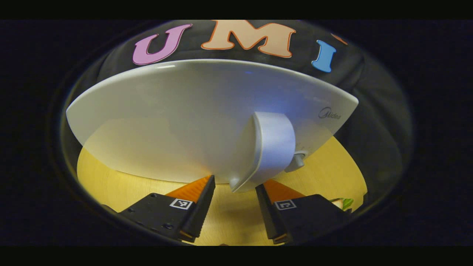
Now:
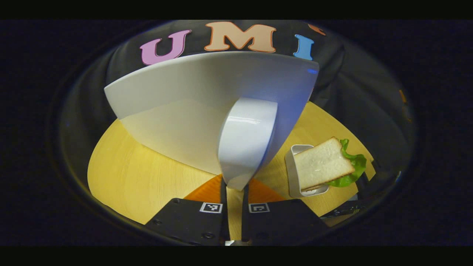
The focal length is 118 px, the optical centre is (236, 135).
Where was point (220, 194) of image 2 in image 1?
on the gripper
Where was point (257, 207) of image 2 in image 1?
on the gripper
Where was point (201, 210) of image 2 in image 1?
on the gripper
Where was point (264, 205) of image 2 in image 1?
on the gripper
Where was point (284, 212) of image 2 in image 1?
on the gripper
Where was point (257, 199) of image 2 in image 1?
on the gripper
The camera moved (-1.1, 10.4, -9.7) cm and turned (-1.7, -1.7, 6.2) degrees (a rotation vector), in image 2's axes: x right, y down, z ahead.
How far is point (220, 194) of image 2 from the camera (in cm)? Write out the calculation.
Same point in image 1: it moves with the camera, so can't triangulate
Depth ≈ 9.0 cm
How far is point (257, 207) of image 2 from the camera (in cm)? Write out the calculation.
Same point in image 1: it moves with the camera, so can't triangulate
Depth ≈ 6.7 cm
